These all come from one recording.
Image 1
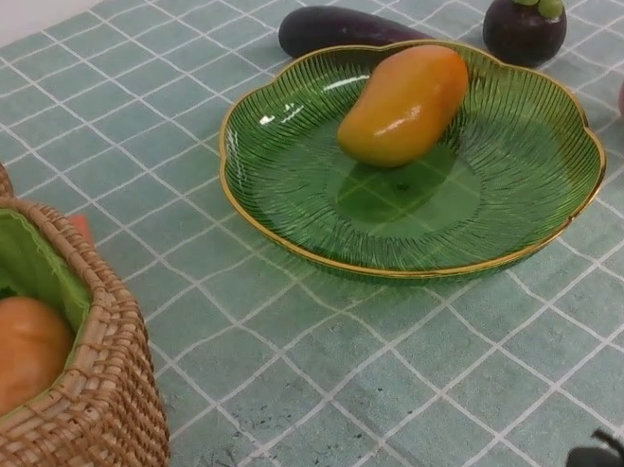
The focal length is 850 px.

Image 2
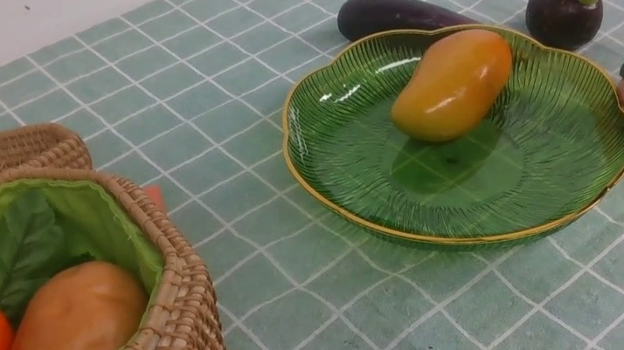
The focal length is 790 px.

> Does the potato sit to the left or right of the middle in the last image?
left
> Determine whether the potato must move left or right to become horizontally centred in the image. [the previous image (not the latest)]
right
